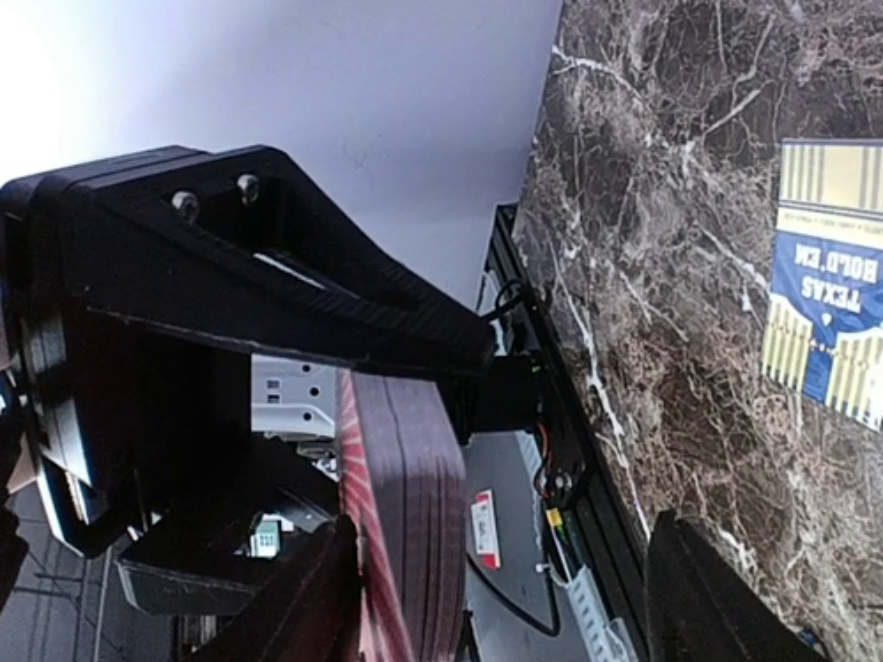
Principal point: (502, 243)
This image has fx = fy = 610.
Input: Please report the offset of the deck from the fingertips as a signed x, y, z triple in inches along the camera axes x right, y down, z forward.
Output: (-0.6, -0.4, -0.5)
